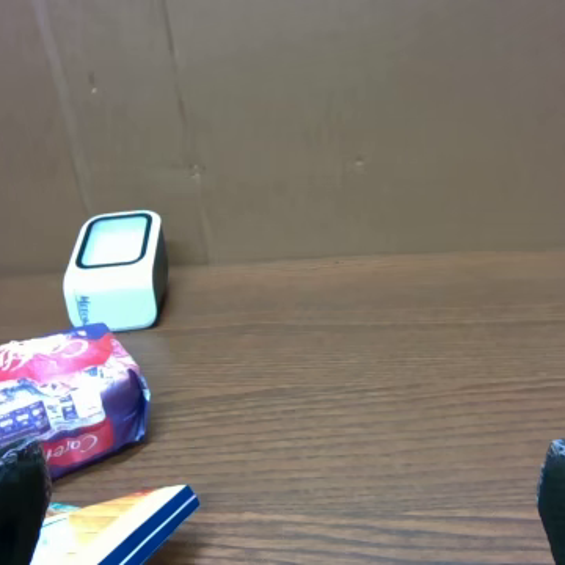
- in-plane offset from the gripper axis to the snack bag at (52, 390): 0.154 m left / 0.128 m down.
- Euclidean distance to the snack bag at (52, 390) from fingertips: 0.278 m.
